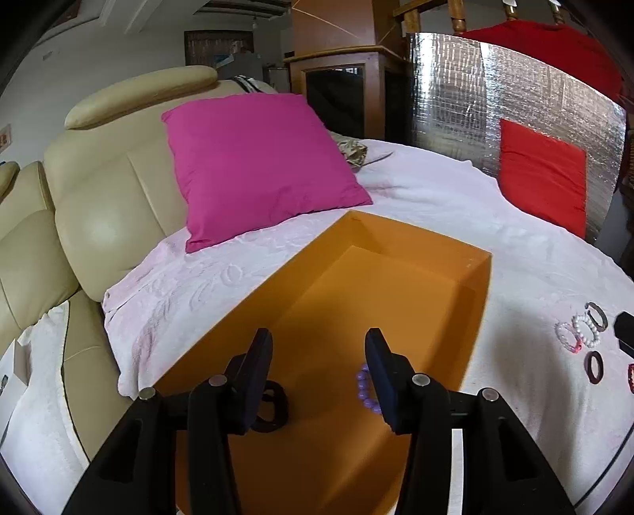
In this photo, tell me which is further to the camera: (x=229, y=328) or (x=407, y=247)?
(x=407, y=247)

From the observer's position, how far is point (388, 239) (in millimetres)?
316

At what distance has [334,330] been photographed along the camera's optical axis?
25.1cm

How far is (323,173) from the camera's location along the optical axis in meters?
0.46

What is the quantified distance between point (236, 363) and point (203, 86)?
841 millimetres

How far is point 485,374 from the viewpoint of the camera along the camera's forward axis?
0.19m

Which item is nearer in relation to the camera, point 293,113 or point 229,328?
point 229,328

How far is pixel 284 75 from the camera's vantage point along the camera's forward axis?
3.65 metres

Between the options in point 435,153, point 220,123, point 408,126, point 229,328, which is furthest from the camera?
point 408,126

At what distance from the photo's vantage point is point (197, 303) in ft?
1.00

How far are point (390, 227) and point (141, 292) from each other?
0.41 m

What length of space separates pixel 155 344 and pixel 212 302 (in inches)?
4.05

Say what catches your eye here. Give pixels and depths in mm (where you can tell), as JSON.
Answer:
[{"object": "purple bead bracelet", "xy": [365, 390]}, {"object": "red cushion", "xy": [543, 174]}, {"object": "silver foil panel", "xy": [468, 99], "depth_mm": 634}, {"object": "open orange box", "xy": [396, 285], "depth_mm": 290}, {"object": "dark bangle", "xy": [278, 407]}, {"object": "magenta cushion", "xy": [258, 166], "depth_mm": 403}]

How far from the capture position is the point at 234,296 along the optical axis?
311mm

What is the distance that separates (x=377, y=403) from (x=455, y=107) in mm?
1055

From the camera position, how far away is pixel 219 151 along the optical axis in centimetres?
38.1

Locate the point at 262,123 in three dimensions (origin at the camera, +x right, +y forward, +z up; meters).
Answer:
(-0.111, 0.425, 0.306)

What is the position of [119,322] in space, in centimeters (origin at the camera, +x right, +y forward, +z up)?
(-34.4, 31.5, -8.9)
